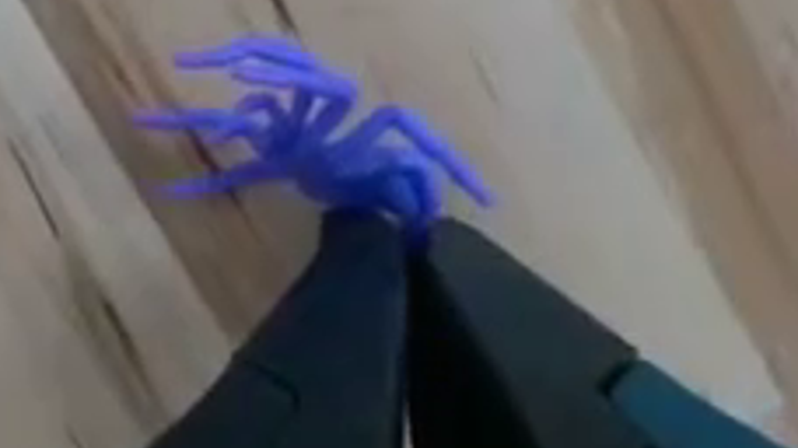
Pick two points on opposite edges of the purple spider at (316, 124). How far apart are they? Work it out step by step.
True span ≈ 1.1 cm
Edges: (307, 199), (325, 63)
Apparent span = sqrt((325 - 307)^2 + (199 - 63)^2) = 137 px
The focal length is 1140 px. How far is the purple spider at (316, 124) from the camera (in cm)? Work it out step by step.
Depth = focal length * true span / apparent span = 1140 * 1.1 / 137 = 9.2 cm
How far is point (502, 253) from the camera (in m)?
0.090
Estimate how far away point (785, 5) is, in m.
0.084
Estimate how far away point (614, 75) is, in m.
0.086
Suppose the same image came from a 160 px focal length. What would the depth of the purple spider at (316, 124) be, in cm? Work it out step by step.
Depth = focal length * true span / apparent span = 160 * 1.1 / 137 = 1.3 cm
